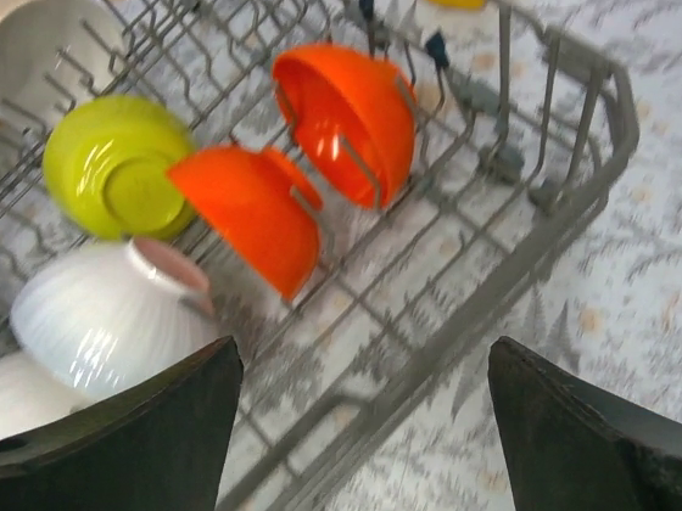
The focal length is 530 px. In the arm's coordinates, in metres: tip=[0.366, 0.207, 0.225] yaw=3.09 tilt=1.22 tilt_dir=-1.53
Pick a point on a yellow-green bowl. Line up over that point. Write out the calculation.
Yellow-green bowl: pixel (118, 141)
Going straight down, the gripper lands at: (407, 382)
Error right in the picture ≈ -0.196 m
Error up in the picture ≈ 0.171 m
Picture right, in the arm's axes = (cos(yaw), sin(yaw)) = (cos(3.09), sin(3.09)) = (-0.999, 0.052)
Picture up, in the arm's axes = (-sin(yaw), cos(yaw)) = (-0.052, -0.999)
Move = error right × picture right + error up × picture up = -0.196 × (-0.999, 0.052) + 0.171 × (-0.052, -0.999) = (0.187, -0.181) m
New position = tip + move = (0.366, 0.207) + (0.187, -0.181) = (0.553, 0.026) m
Distance to move = √(0.187² + (-0.181)²) = 0.260 m
Lined up before the move (within 0.02 m)? 0.260 ≥ 0.02, so no
